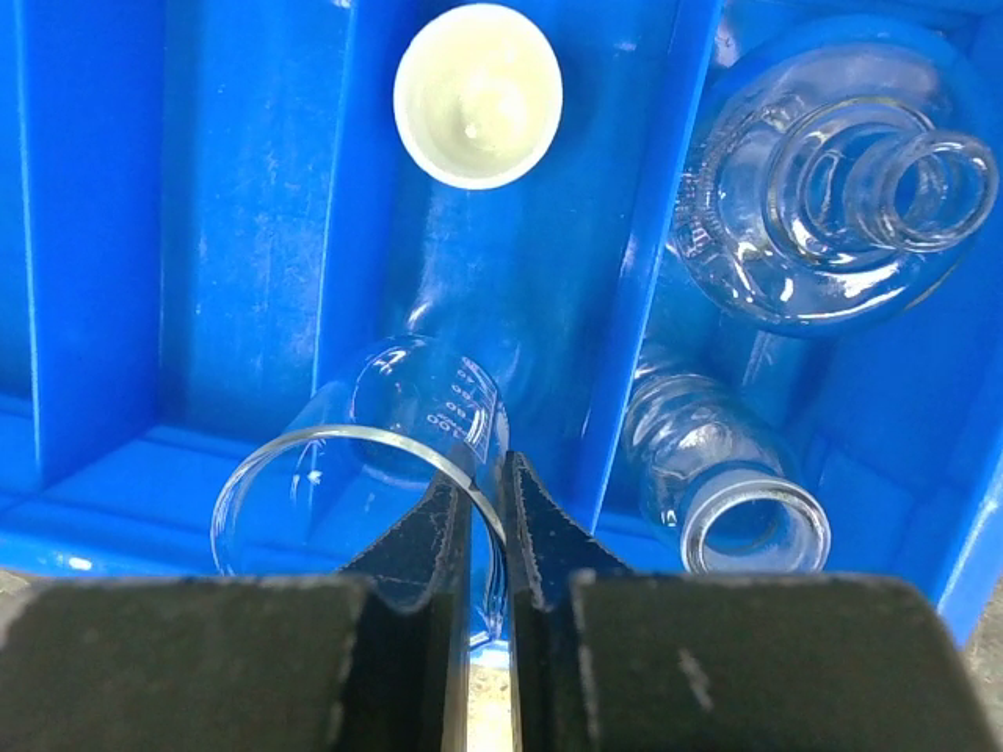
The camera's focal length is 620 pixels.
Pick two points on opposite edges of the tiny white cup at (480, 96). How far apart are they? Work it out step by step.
Real span ≈ 4.4 cm
Endpoints: (394, 96), (561, 96)
Span in the image = 561 - 394 = 167 px
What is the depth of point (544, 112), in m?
0.164
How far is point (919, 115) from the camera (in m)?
0.136
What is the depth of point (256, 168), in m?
0.209
